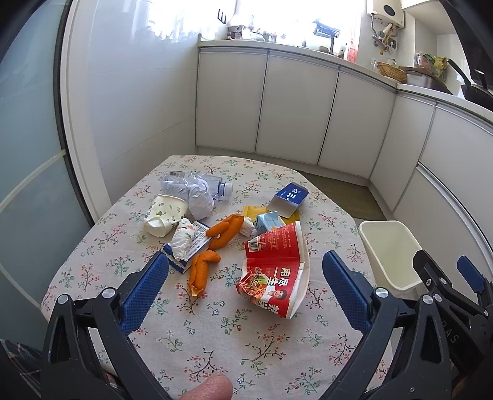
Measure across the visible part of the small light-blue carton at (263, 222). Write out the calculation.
Actual size ≈ 5.7 cm
Opposite edges: (254, 226), (280, 217)
Size in the image = sqrt((280 - 254)^2 + (226 - 217)^2) = 28 px
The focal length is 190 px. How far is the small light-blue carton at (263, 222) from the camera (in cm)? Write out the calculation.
Depth = focal length * actual size / size in the image = 190 * 5.7 / 28 = 38.7 cm
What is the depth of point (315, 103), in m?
0.928
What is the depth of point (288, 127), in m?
1.047
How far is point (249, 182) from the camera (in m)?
0.532
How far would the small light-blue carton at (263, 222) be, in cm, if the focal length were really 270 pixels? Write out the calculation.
Depth = focal length * actual size / size in the image = 270 * 5.7 / 28 = 55.0 cm
